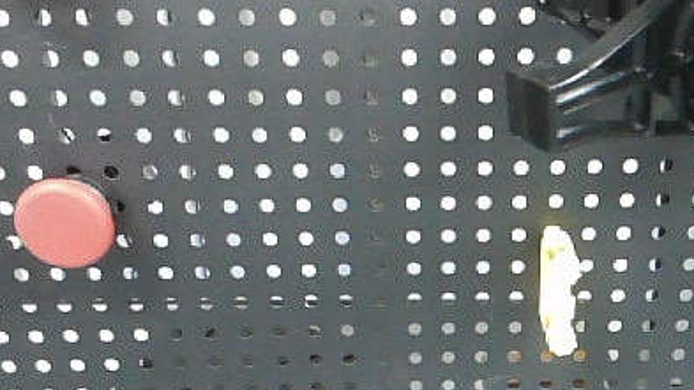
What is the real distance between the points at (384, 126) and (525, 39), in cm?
6.8
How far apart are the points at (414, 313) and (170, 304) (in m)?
0.112
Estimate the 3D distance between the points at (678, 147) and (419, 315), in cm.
13.8
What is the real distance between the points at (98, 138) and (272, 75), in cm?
8.0
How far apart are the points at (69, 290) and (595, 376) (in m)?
0.248
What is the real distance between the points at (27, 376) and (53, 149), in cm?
11.7
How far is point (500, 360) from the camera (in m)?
0.418
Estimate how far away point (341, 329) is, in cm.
40.7
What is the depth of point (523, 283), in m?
0.398
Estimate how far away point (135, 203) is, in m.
0.376
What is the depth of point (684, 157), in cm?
37.5
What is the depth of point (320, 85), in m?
0.356
